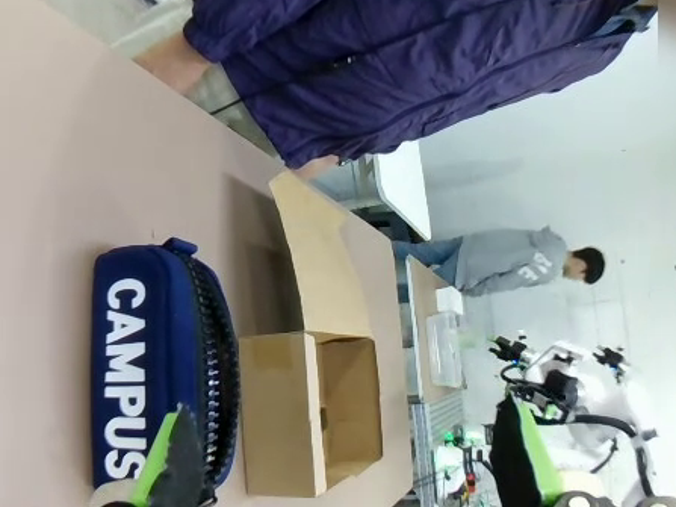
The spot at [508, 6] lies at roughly 590 mm from the camera.
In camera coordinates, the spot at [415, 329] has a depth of 2128 mm.
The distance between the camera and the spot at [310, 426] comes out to 561 mm.
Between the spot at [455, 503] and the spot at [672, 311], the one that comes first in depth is the spot at [455, 503].
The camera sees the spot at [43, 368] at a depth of 355 mm.
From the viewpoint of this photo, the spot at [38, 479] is 329 mm away.
